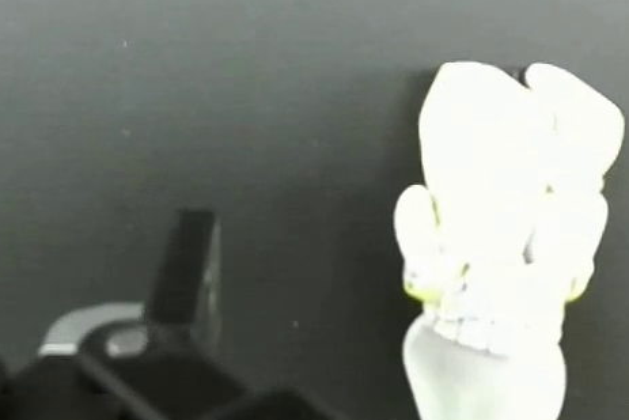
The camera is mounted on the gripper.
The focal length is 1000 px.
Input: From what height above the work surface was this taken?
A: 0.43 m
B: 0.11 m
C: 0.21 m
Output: C: 0.21 m
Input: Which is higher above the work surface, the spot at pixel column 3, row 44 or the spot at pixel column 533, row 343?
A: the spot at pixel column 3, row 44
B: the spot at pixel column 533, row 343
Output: B: the spot at pixel column 533, row 343
